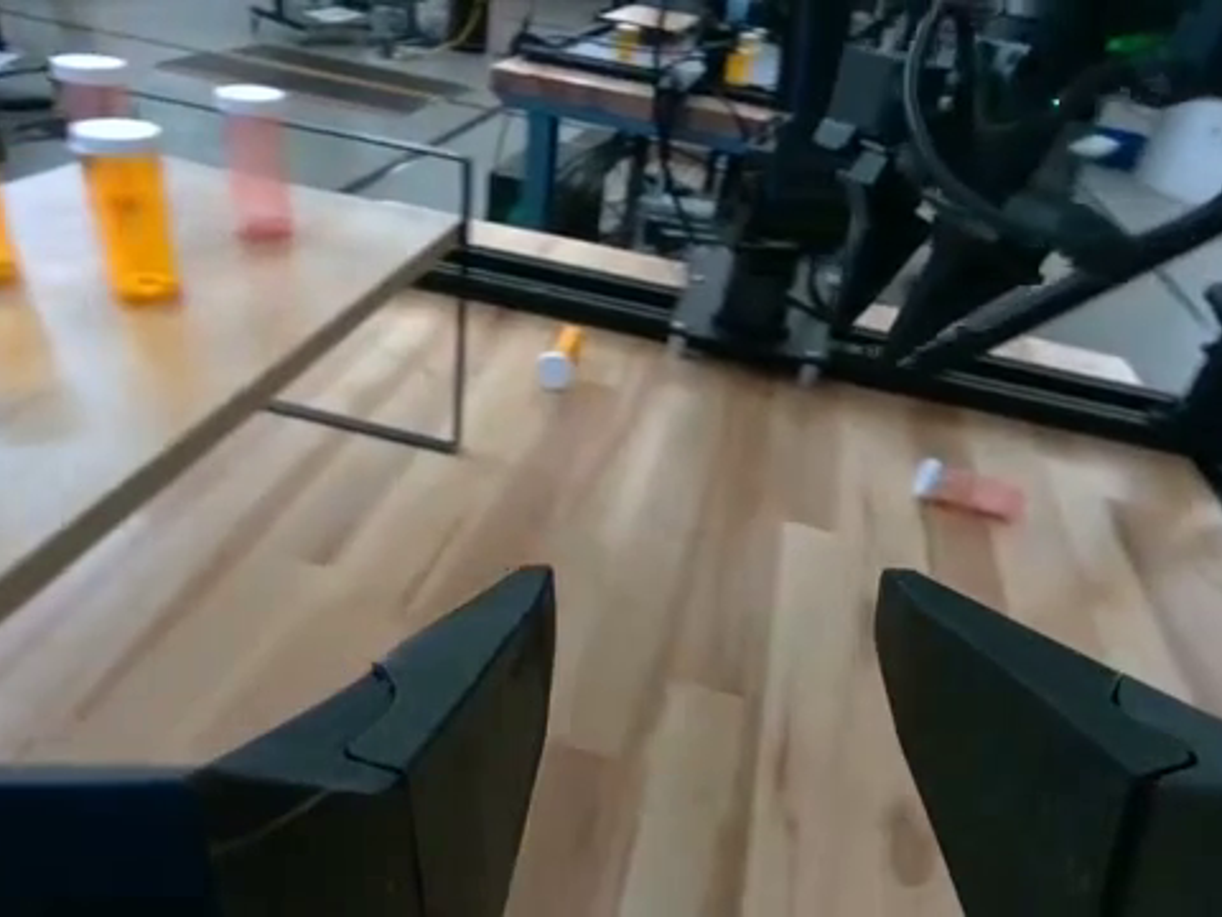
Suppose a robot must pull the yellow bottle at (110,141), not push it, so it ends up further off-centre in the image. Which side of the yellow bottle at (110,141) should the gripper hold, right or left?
Left.
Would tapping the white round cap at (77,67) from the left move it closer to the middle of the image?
Yes.
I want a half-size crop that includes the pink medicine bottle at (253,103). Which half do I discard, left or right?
Right.
